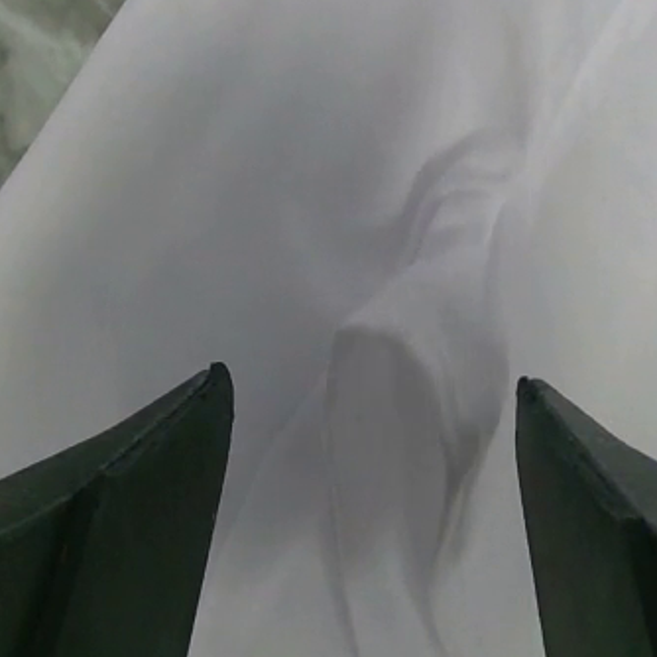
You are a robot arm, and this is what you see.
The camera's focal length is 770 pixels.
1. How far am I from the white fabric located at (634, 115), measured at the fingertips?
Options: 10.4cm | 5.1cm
10.4cm
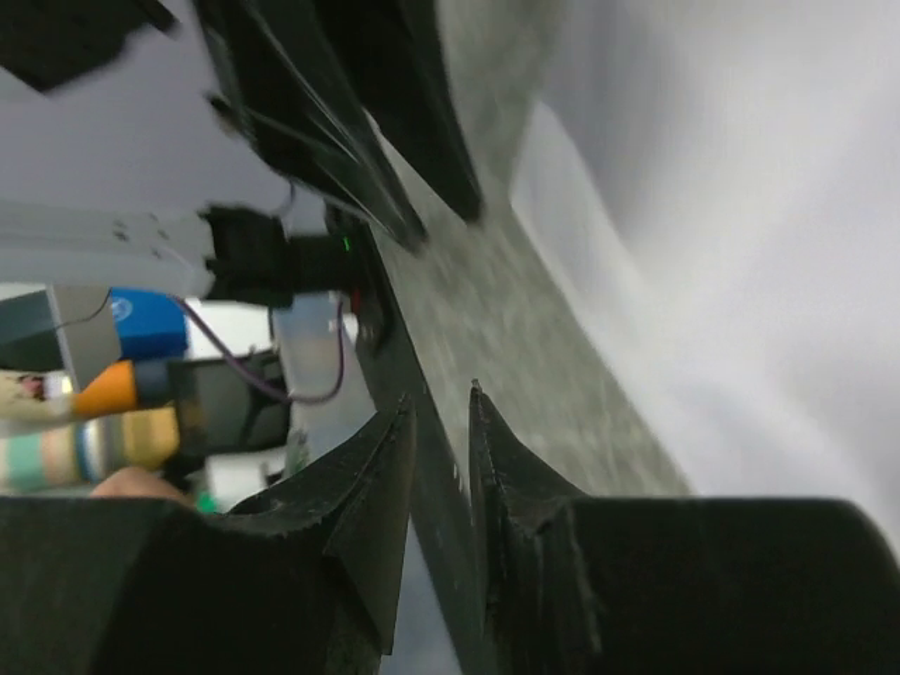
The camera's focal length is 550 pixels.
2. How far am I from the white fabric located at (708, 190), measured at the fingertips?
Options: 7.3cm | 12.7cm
12.7cm
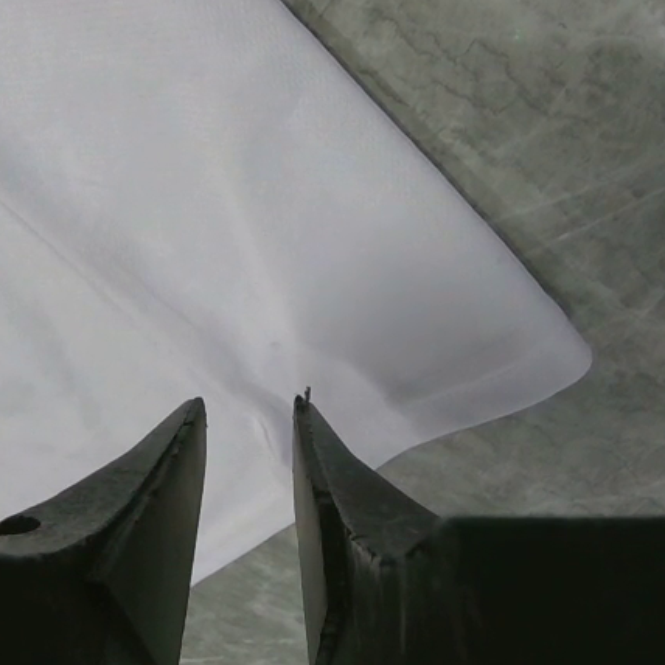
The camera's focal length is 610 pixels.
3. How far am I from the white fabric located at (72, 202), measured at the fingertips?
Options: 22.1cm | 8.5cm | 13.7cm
8.5cm
